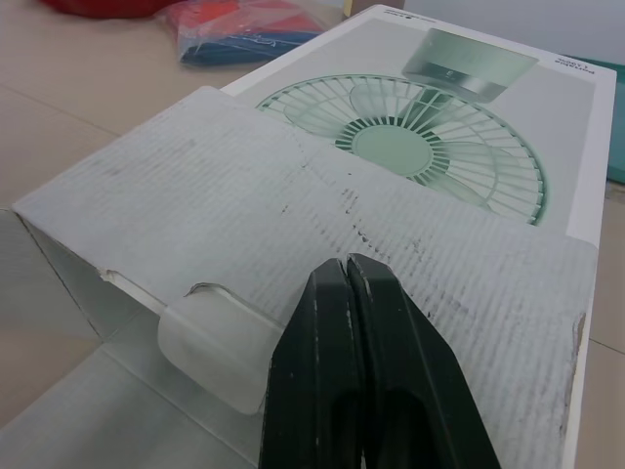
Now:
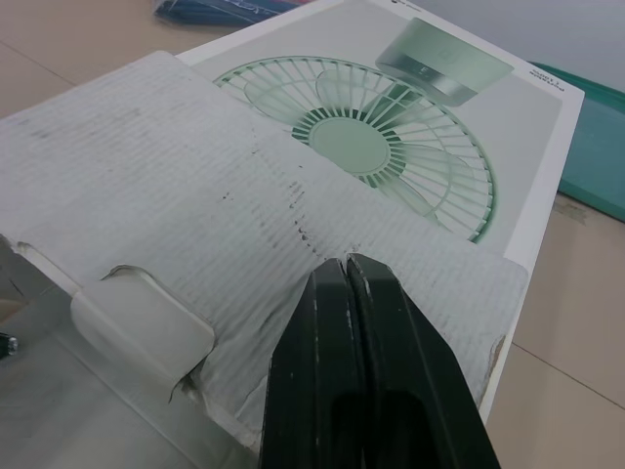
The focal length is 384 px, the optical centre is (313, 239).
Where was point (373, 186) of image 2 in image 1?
[422, 184]
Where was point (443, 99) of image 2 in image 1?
[474, 97]
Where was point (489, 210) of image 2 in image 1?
[542, 195]
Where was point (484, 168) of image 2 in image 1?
[529, 156]
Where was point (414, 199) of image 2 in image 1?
[465, 193]
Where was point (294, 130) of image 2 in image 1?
[337, 142]
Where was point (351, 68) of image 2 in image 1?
[380, 81]
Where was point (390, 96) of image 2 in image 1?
[422, 100]
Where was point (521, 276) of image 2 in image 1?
[591, 252]
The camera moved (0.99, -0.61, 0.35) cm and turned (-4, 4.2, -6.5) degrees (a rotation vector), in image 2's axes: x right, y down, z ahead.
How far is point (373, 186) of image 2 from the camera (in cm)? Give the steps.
In image 1: (422, 184)
Lens distortion: small
With the camera's turn undone = (422, 184) rotated by (4, -4.2, 6.5) degrees = (400, 169)
Disparity in x = 400 - 373 = 27 px
Pixels from centre = 400 - 313 = 87 px
Depth = (focal length × move right - pixels from centre × move ahead) / disparity = (384 × 0.99 - 87 × 0.35) / 27 = (380.16 - 30.45) / 27 = 349.71 / 27 = 13.0 cm
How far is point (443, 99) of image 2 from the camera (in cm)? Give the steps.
In image 1: (474, 97)
Lens distortion: small
With the camera's turn undone = (474, 97) rotated by (4, -4.2, 6.5) degrees = (462, 88)
Disparity in x = 462 - 443 = 19 px
Pixels from centre = 462 - 313 = 149 px
Depth = (focal length × move right - pixels from centre × move ahead) / disparity = (384 × 0.99 - 149 × 0.35) / 19 = (380.16 - 52.15) / 19 = 328.01 / 19 = 17.3 cm
